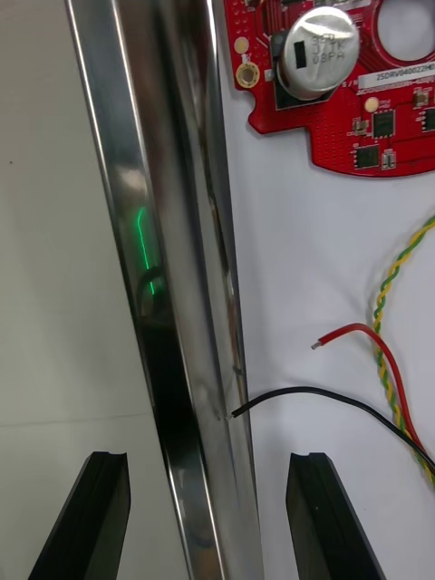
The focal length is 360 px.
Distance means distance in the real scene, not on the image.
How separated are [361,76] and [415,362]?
8.6 cm

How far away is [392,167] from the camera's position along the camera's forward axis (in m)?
0.099

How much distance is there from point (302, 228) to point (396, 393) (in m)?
0.064

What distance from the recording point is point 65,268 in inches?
4.60

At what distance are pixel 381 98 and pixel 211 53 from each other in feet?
0.151

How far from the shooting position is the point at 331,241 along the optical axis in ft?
0.349

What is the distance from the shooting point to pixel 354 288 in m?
0.109

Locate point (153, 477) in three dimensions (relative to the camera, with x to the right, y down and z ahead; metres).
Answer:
(-0.021, 0.071, 0.135)

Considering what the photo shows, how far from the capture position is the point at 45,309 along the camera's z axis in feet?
0.397

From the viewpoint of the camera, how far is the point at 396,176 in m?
0.100

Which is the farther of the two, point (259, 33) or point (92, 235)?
point (92, 235)

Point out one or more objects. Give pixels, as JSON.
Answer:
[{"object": "thin black cable", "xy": [317, 391]}]

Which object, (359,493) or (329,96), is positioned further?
(359,493)

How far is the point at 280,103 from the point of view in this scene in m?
0.095

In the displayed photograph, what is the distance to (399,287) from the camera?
0.108 meters

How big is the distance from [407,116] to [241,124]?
0.145 ft

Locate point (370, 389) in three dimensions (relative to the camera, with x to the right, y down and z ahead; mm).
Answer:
(53, 33, 118)

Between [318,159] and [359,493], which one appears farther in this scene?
[359,493]
